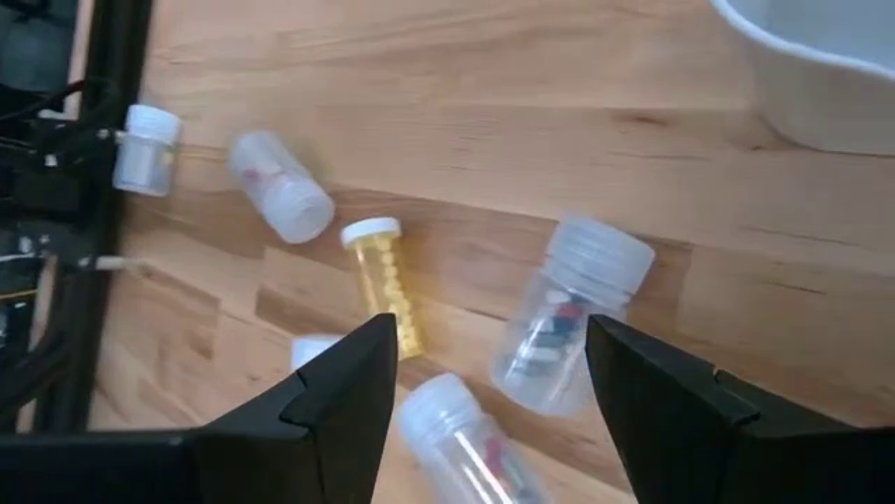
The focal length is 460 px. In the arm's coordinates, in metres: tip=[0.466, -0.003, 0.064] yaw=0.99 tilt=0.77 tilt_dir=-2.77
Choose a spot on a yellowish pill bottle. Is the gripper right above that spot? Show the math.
Yellowish pill bottle: at (371, 235)
Where the gripper would land: (561, 319)
Error right in the picture ≈ -0.092 m
Error up in the picture ≈ 0.031 m
Picture right, in the arm's axes = (cos(yaw), sin(yaw)) = (cos(0.99), sin(0.99)) = (0.549, 0.836)
Picture up, in the arm's axes = (-sin(yaw), cos(yaw)) = (-0.836, 0.549)
Move = error right * picture right + error up * picture up = -0.092 * (0.549, 0.836) + 0.031 * (-0.836, 0.549) = (-0.076, -0.060) m
New position = tip + move = (0.466, -0.003) + (-0.076, -0.060) = (0.390, -0.063) m
Length of the move = sqrt((-0.076)^2 + (-0.060)^2) = 0.097 m
Lined up (within 0.02 m)? 0.097 >= 0.02, so no
